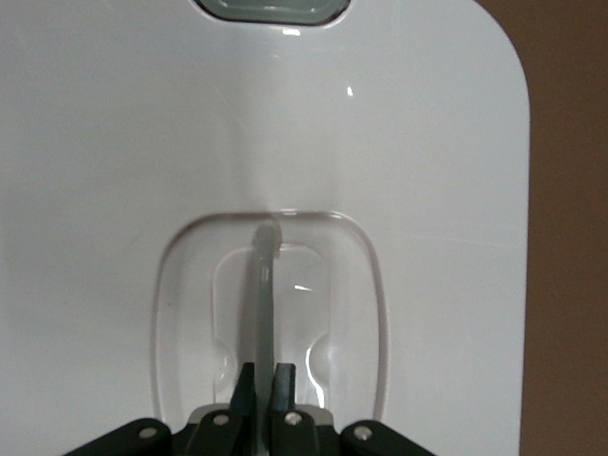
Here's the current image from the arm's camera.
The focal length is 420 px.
Say how far pixel 464,125 is from the spot located at 264,304. Measure in centimeters. Return JSON.
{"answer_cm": 11.0}
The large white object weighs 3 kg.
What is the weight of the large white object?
3 kg
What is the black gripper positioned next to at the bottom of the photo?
The black gripper is next to the upright bar in the recessed area of the white surface.
Which is the closer of the two, pixel 312,244 or pixel 260,365? Return JSON.
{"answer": "pixel 260,365"}
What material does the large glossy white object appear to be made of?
It appears to be made of smooth, glossy plastic.
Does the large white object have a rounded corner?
Yes, the large white object has a rounded corner at its upper right.
What's the z-distance of pixel 136,342 from the camera (centimeters)? Return JSON.
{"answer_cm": 16.3}
Find out if the spot located at 264,304 is farther than 7 cm from the camera
Return JSON.
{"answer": true}
